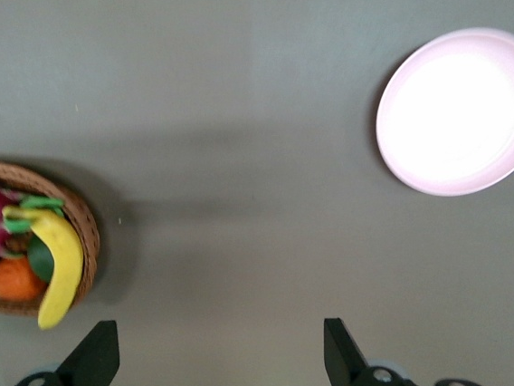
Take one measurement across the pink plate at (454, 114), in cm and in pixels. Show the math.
Actual span ≈ 20.0 cm
Edges: (454, 32), (454, 195)
Span in pixels = 195 - 32 = 163 px
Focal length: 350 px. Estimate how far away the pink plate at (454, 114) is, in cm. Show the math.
Distance = focal length × actual span / span in pixels = 350 × 20.0 / 163 = 42.9 cm
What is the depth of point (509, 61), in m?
0.413
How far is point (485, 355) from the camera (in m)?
0.545
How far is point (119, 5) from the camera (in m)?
0.457
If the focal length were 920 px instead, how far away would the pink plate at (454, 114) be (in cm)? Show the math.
Distance = focal length × actual span / span in pixels = 920 × 20.0 / 163 = 112.9 cm
